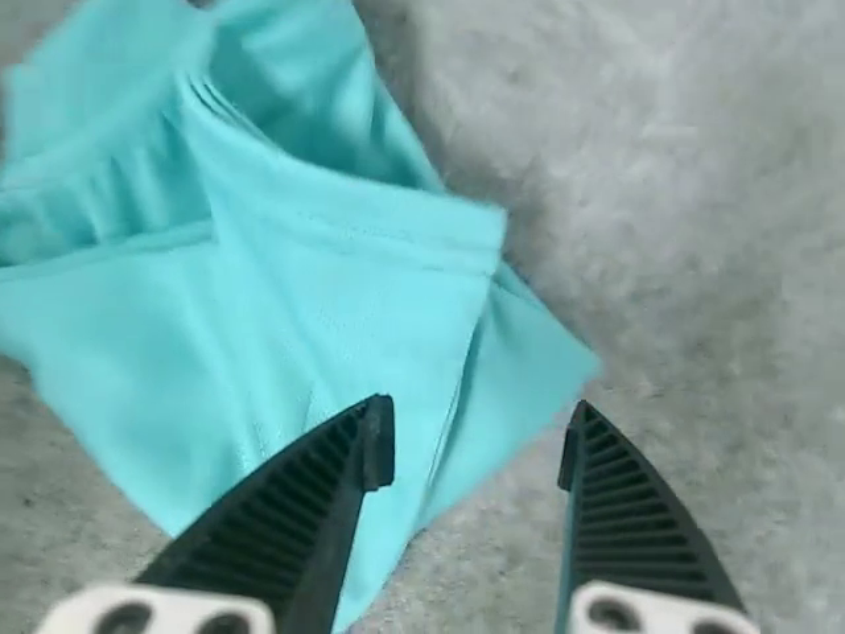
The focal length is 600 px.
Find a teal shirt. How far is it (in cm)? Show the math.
Location: (266, 304)
Edge pixels: (49, 34), (456, 499)
Size in the image = √((456 - 49)² + (499 - 34)²) = 618 px
Real size ≈ 19.0 cm
Depth = focal length · real size / size in the image = 600 · 19.0 / 618 = 18.4 cm
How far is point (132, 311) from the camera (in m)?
0.189
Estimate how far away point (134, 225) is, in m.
0.185
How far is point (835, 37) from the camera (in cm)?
18.4
